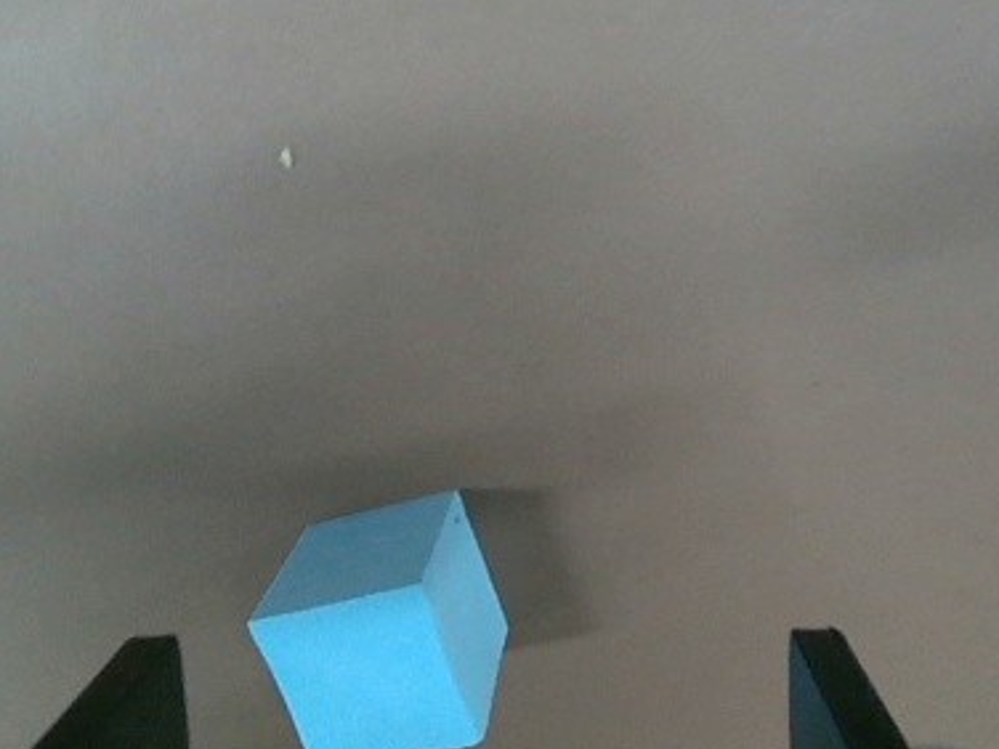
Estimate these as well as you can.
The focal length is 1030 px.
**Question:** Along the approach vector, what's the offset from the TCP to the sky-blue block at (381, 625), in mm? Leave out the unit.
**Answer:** 135

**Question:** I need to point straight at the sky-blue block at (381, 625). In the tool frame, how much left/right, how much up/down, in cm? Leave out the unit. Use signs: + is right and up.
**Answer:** (-4.0, -5.9)

